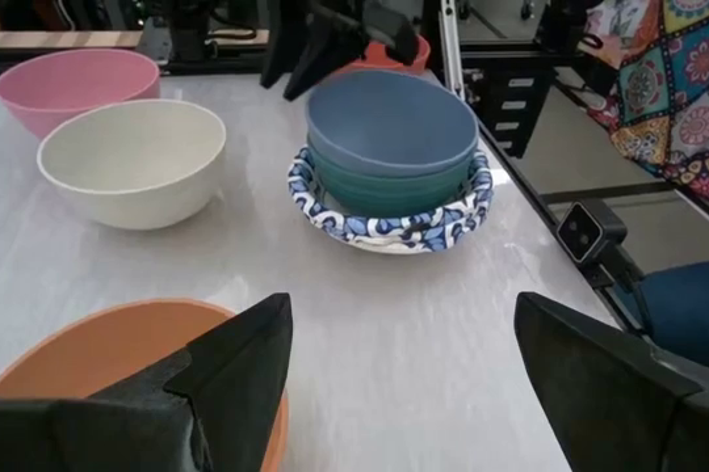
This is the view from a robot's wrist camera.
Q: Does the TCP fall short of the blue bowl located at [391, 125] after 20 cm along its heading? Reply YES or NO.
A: YES
